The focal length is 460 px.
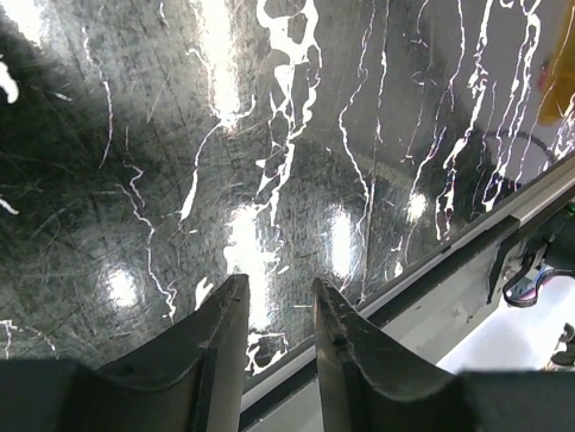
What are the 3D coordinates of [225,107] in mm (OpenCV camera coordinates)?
(-21, -37, 159)

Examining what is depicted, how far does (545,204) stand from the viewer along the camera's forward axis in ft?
1.392

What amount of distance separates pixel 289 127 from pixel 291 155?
0.041ft

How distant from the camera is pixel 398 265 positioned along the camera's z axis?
0.300 metres

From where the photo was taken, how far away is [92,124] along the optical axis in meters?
0.132

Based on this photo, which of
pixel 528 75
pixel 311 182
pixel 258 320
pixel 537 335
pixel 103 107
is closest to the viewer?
pixel 103 107

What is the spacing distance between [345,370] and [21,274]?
11.0cm

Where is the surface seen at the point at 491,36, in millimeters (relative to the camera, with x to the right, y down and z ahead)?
(108, -95, 246)

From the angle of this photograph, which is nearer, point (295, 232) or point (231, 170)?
point (231, 170)

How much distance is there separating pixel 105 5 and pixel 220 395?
101mm

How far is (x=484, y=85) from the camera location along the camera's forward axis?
0.869 feet

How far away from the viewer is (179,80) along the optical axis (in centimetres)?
14.4

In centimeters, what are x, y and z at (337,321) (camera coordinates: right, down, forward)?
(1.1, 2.4, 10.4)

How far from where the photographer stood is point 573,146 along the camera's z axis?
41.7cm

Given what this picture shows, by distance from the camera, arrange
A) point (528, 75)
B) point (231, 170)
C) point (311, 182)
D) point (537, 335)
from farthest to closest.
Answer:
1. point (537, 335)
2. point (528, 75)
3. point (311, 182)
4. point (231, 170)

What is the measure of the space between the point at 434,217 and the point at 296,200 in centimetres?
13.3

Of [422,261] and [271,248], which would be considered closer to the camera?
[271,248]

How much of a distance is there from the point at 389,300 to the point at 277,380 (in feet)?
0.316

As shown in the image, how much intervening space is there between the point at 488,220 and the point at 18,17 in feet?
1.143

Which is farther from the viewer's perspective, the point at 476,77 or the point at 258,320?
the point at 476,77

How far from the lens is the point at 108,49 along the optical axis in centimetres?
12.6

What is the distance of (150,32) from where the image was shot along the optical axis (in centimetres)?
13.2

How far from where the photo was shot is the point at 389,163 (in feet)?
0.785
